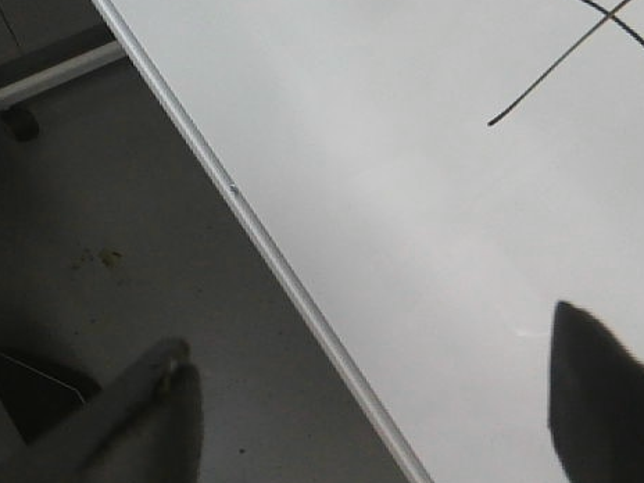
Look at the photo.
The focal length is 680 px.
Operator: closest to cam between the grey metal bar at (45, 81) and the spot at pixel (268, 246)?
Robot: spot at pixel (268, 246)
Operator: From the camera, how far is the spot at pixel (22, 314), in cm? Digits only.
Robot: 117.0
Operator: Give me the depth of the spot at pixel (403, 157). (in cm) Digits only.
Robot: 41.1
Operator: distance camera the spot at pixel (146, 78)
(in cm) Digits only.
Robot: 55.2
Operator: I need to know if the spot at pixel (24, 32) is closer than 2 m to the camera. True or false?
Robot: True.
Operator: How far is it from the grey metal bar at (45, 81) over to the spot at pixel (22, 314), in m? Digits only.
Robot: 0.420
